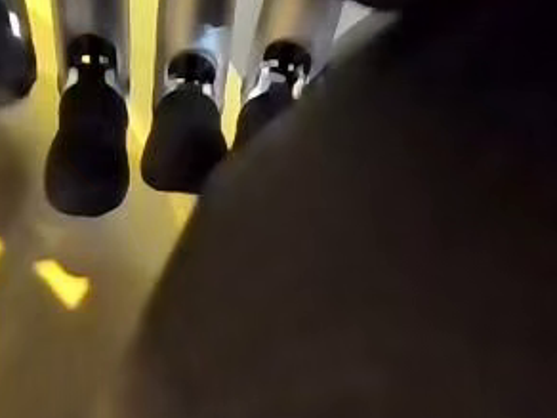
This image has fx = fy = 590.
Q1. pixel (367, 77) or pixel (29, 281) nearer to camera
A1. pixel (367, 77)

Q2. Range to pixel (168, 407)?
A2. roughly 7.0 cm

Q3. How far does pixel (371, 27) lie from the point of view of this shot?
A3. roughly 7.3 cm

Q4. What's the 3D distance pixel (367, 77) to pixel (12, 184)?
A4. roughly 6.2 cm

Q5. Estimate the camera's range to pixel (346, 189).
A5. roughly 6.6 cm

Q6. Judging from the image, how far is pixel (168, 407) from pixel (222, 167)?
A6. roughly 3.4 cm

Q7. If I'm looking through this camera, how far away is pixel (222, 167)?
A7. roughly 8.5 cm

